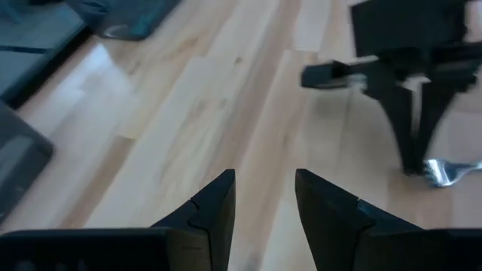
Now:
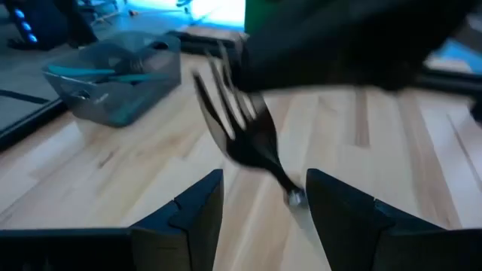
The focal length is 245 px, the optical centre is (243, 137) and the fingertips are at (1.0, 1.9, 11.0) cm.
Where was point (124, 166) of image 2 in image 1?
[152, 70]
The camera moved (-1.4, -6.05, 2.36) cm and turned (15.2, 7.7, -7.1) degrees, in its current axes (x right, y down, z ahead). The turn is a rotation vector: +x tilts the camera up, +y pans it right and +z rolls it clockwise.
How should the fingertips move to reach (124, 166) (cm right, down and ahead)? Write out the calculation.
Same point in image 1: (152, 70)
Lens distortion: small
With the camera's turn undone = (152, 70) rotated by (-15.2, -7.7, 7.1) degrees = (123, 122)
Shift in y = 122 − 166 = -44 px
Pixels from centre = 122 − 137 = -15 px
Depth = (focal length × move down − pixels from centre × move ahead) / shift = (245 × (-6.05) − (-15) × 2.36) / (-44) = (-1482.25 − (-35.4)) / (-44) = -1446.85 / (-44) = 32.9 cm
Right of the camera = (x − centre x) × depth / focal length = (124 − 243) × 32.9 / 245 = -16.0 cm
Down from the camera = (y − centre y) × depth / focal length = (166 − 137) × 32.9 / 245 = 3.9 cm
Offset = (right, down, depth) − fingertips = (-16.0, 3.9, 32.9) − (1.0, 1.9, 11.0) = (-17.0, 2.0, 21.9) cm
Is that point where the fingertips would close? no
